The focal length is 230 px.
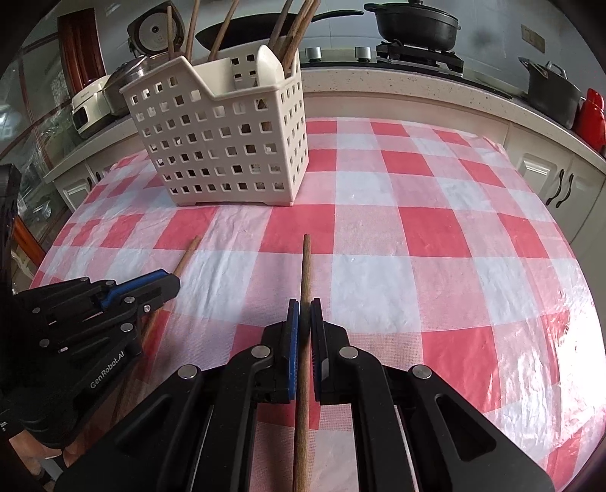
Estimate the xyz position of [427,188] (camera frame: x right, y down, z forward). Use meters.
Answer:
(0.125, -0.063, 0.209)

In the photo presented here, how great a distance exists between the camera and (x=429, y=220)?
18.0 cm

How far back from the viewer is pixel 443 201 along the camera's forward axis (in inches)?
7.64

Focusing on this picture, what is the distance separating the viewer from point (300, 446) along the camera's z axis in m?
0.081

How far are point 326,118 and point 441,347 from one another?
15.03 inches

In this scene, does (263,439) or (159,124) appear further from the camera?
(159,124)

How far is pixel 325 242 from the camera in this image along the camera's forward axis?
0.175 m

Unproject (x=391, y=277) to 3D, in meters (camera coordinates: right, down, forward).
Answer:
(0.058, 0.018, 0.148)

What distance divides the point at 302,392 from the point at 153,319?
0.119 metres

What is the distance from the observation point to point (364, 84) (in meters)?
0.293

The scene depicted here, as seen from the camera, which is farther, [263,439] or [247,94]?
[247,94]

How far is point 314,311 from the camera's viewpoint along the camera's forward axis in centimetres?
10.7

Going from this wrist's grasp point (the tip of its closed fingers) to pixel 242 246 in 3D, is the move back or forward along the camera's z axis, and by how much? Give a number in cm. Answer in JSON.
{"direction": "forward", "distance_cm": 5.1}

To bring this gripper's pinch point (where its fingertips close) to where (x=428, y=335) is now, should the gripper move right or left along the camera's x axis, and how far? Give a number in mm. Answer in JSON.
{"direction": "right", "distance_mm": 73}

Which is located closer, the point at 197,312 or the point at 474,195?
the point at 197,312

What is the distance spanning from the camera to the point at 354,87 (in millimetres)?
301

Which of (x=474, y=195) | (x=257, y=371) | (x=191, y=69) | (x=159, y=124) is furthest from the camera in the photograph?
(x=474, y=195)

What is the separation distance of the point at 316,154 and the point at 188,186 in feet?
0.509

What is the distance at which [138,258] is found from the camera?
186mm

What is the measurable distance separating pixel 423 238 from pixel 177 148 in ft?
0.724

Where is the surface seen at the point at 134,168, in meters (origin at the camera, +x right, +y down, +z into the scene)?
(-0.338, -0.163, 0.355)

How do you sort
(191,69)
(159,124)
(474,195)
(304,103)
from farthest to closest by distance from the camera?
(304,103) → (474,195) → (159,124) → (191,69)

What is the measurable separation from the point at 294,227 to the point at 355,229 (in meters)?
0.049

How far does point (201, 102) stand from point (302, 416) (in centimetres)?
20.8

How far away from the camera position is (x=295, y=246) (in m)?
0.175

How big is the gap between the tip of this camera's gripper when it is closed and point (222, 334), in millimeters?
55

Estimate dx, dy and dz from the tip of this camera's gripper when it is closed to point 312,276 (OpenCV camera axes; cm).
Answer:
(0.4, -1.9, 2.7)
